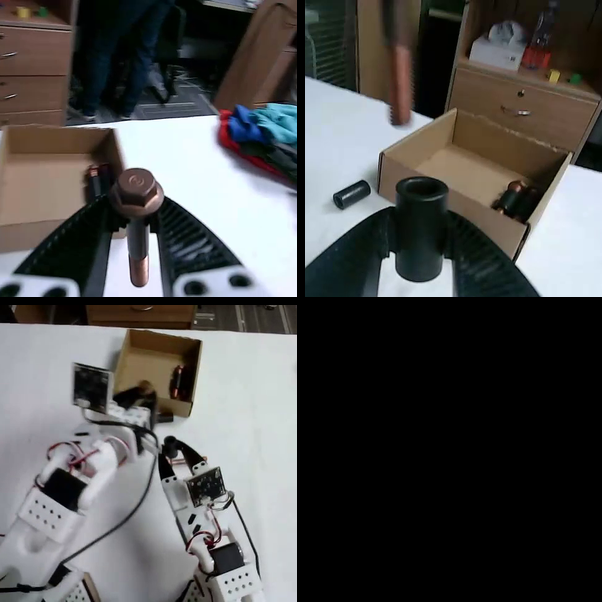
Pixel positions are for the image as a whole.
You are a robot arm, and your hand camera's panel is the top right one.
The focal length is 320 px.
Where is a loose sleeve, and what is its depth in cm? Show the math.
Location: (351, 194)
Edges: (335, 203), (369, 185)
Apparent size = √((369 - 335)² + (203 - 185)²) = 38 px
Actual size ≈ 3.6 cm
Distance = focal length · actual size / apparent size = 320 · 3.6 / 38 = 30.3 cm
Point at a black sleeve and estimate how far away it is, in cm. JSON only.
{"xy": [421, 212], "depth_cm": 12.0}
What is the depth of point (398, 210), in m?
0.126
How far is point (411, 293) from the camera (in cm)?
24.2
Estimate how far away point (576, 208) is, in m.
0.367
